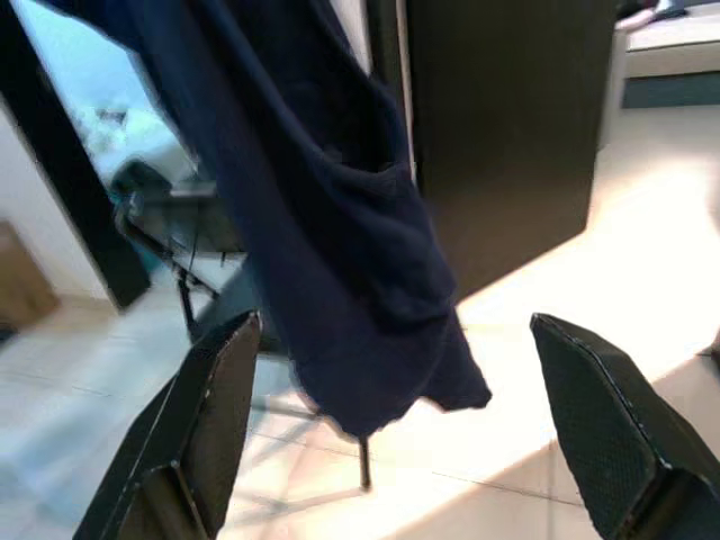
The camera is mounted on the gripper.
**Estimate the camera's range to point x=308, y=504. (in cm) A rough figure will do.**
Somewhere near 91 cm.

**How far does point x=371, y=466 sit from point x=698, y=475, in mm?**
988 mm

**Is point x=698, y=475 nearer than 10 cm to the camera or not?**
yes

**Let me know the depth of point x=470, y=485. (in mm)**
It's about 893 mm away.

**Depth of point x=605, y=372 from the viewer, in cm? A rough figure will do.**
Somewhere near 8 cm.

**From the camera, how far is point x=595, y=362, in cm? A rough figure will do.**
Looks like 9 cm.

